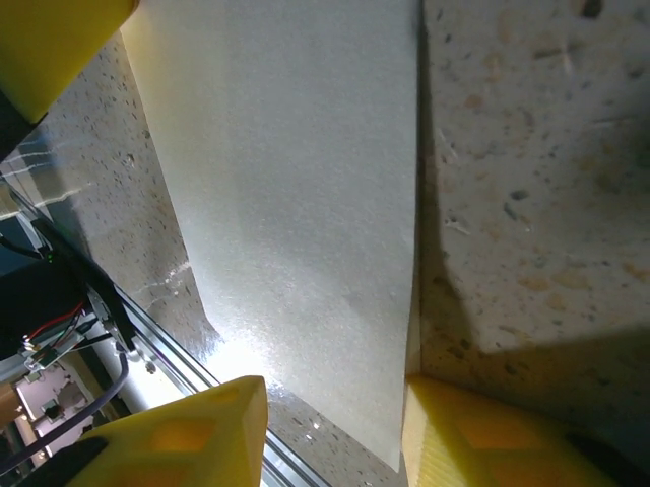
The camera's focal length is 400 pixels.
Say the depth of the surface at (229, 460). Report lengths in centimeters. ~6.3 cm
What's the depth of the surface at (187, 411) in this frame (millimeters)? ~73 mm
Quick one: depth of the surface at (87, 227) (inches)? ~10.7 in
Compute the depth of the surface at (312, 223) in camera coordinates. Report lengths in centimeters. ~8.9 cm
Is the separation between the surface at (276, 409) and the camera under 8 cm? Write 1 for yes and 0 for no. 0
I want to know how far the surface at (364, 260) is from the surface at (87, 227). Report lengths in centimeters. ~25.5 cm
